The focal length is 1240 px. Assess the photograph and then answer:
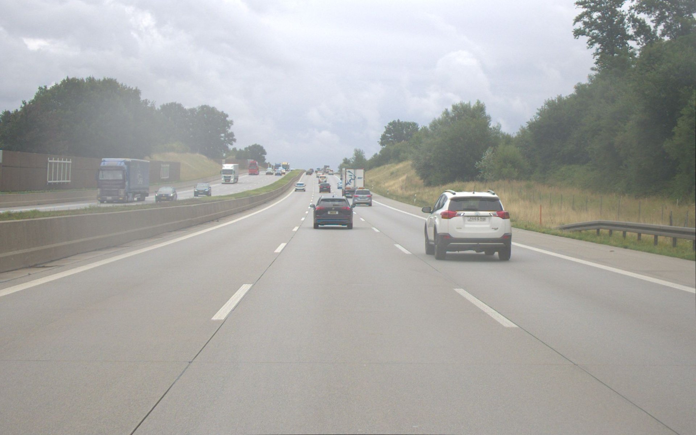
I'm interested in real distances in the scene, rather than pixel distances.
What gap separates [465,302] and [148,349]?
22.2 ft

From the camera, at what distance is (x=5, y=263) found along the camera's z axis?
77.0 feet

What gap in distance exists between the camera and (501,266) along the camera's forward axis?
26944 mm

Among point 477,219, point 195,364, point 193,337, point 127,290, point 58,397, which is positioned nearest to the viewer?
point 58,397

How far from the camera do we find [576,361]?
11.6m

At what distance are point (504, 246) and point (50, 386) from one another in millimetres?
18674

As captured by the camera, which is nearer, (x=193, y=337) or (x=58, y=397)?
(x=58, y=397)

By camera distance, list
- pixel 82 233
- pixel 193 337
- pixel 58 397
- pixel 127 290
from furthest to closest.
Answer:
1. pixel 82 233
2. pixel 127 290
3. pixel 193 337
4. pixel 58 397

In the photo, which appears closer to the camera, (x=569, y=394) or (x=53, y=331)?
(x=569, y=394)

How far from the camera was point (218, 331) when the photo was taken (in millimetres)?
13885

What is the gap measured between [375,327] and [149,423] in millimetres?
6218

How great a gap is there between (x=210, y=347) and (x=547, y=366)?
11.0 feet

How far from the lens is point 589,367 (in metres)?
11.1

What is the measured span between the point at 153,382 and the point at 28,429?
214cm

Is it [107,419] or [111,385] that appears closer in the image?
[107,419]

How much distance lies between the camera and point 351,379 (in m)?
10.4

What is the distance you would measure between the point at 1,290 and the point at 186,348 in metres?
7.82

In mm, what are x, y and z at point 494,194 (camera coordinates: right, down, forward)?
(3358, -422, 27906)

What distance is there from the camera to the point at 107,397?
935 centimetres

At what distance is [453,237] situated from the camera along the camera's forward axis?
93.4 ft

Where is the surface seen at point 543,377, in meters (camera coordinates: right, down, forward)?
(1.69, 1.40, 10.61)

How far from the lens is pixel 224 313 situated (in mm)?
15950

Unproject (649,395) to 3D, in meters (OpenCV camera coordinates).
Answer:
(2.37, 1.42, 9.69)
